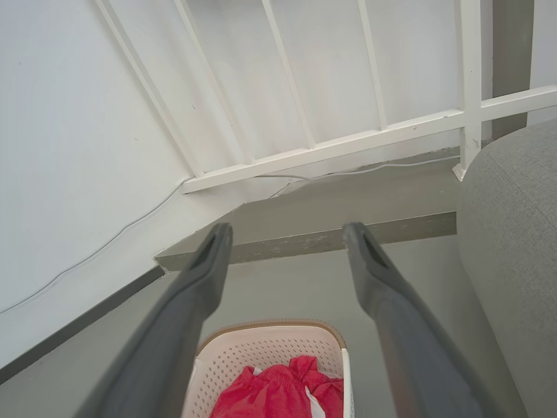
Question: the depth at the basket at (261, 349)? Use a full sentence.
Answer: From where the picture was taken, the basket at (261, 349) is about 53.6 cm away.

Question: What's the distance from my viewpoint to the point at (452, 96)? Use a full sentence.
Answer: The distance from the camera to the point at (452, 96) is 74.4 cm.

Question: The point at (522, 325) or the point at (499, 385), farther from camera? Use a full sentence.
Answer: Depth comparison of the point at (522, 325) and the point at (499, 385): the farther is the point at (499, 385).

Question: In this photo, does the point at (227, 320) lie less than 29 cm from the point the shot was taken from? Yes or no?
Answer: no

